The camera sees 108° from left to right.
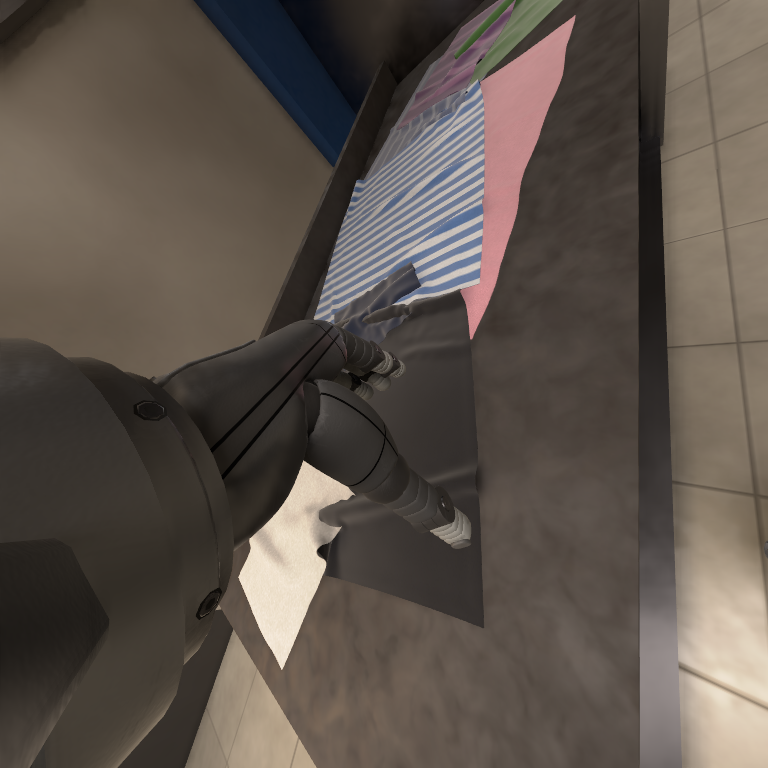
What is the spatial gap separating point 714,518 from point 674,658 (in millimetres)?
306

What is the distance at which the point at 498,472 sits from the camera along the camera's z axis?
29.5cm

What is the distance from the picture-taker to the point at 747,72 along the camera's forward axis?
37.38 inches

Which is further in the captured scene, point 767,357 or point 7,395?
point 767,357

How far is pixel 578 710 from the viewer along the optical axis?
19.9 cm

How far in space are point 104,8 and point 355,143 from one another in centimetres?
66.4

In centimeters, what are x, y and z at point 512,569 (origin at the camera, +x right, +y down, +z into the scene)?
(11.8, 17.0, 25.5)

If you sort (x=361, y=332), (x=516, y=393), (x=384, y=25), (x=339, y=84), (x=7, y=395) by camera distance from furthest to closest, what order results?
1. (x=339, y=84)
2. (x=384, y=25)
3. (x=361, y=332)
4. (x=516, y=393)
5. (x=7, y=395)

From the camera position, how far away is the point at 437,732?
24.4 centimetres

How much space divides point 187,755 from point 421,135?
9.122ft

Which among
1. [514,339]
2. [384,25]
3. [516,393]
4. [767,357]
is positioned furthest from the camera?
[384,25]

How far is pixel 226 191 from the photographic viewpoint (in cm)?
90.1

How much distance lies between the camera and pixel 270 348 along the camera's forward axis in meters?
0.079

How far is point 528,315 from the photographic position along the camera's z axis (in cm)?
34.3

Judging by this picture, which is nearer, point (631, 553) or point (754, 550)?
point (631, 553)

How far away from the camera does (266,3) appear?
3.082ft

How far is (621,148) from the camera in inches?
13.80

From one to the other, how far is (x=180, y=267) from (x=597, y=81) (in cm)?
100.2

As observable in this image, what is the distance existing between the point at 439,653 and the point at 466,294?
1.409 ft

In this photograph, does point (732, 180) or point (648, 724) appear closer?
point (648, 724)

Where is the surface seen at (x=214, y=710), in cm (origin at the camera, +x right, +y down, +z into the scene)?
(-84.2, 162.3, 138.1)

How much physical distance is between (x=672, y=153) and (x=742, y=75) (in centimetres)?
30.0

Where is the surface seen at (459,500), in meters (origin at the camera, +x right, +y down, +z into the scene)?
(0.083, 0.129, 0.307)
